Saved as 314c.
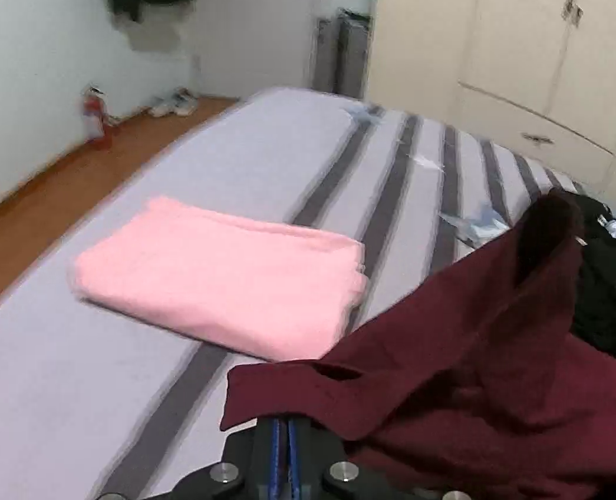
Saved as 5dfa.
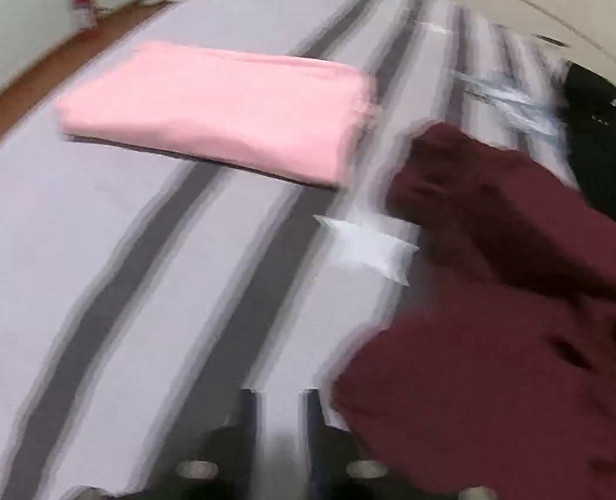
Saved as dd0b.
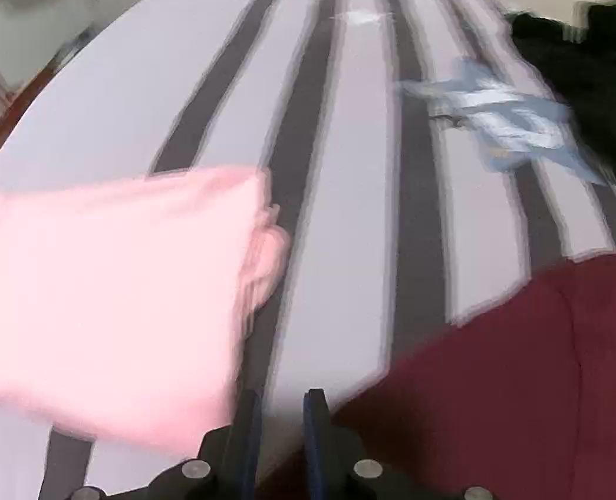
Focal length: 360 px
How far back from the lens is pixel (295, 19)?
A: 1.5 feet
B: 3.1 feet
A

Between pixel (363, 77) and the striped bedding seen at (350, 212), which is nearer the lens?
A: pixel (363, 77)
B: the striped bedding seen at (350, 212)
B

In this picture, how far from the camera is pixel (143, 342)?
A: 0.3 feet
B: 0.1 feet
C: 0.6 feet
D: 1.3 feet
C

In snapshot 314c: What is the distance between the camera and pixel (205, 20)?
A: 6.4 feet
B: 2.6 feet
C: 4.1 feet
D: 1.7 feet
A

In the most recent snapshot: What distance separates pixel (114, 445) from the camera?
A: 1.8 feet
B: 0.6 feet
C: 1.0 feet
B

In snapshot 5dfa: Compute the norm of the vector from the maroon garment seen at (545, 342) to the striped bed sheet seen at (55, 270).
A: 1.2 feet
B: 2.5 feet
A

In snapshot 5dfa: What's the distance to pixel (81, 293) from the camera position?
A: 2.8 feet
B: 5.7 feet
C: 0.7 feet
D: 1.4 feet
C

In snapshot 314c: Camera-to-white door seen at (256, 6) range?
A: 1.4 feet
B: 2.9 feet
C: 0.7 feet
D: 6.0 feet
D

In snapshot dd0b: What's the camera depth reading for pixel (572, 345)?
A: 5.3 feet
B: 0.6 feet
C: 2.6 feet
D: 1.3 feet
B

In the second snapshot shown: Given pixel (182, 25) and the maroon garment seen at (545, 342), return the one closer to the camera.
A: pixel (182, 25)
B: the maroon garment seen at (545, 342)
B

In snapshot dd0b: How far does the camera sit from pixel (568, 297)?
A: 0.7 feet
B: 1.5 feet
A

